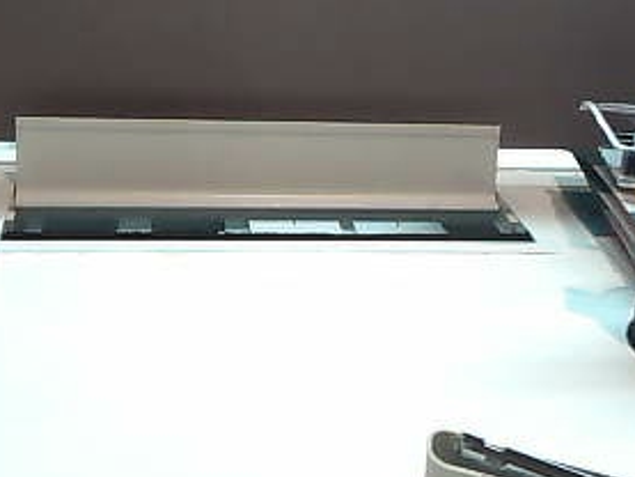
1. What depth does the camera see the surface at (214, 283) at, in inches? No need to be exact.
26 in.
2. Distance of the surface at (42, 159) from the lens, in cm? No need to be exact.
76 cm.
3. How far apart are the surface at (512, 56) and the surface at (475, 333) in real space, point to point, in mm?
283 mm.
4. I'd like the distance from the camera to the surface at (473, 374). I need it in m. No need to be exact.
0.58 m.
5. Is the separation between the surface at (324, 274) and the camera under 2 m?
Yep.
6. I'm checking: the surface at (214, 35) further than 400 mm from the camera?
Yep.
